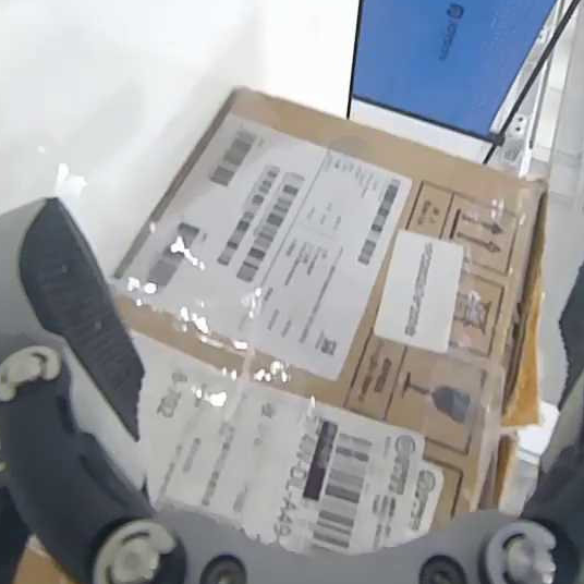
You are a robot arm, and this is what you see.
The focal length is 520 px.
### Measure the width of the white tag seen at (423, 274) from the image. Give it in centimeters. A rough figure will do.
That'd be about 3 centimeters.

